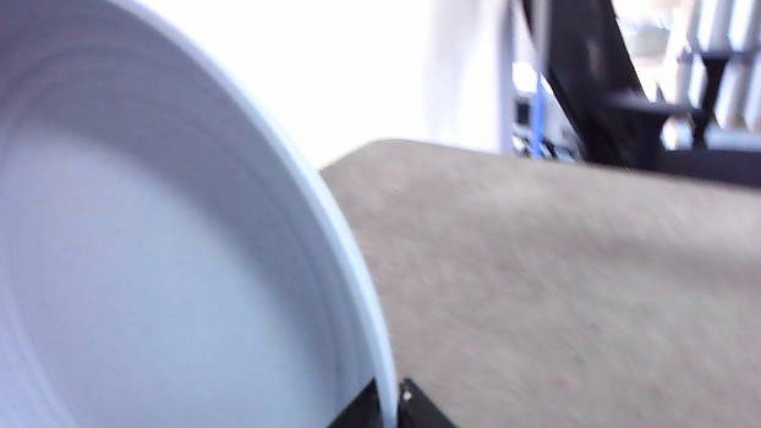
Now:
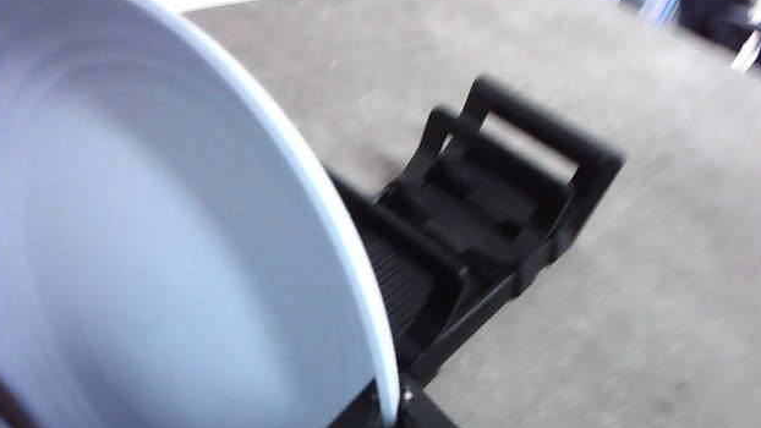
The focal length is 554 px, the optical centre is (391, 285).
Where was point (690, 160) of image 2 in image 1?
[503, 294]
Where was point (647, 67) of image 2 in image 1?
[475, 217]
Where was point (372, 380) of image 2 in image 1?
on the gripper
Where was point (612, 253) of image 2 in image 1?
hidden
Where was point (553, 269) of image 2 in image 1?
out of view
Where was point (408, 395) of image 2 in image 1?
on the gripper
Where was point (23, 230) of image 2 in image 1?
out of view
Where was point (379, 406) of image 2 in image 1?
on the gripper
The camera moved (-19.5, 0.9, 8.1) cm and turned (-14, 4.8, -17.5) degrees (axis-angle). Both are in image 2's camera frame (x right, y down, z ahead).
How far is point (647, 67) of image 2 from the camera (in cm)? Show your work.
Match in image 1: (475, 217)
Lens distortion: small
Without the rotation = (475, 217) rotated by (14, -4.8, 17.5) degrees = (470, 100)
Disparity in x = 470 − 647 = -177 px
Pixels from centre = 470 − 391 = 79 px
Depth = (focal length × move right − pixels from centre × move ahead) / disparity = (554 × (-19.5) − 79 × 8.1) / (-177) = (-10803 − 639.9) / (-177) = -11442.9 / (-177) = 64.6 cm
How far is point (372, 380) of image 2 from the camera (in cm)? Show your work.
Match in image 1: it moves with the camera, so can't triangulate
Depth by eye ≈ 12.7 cm
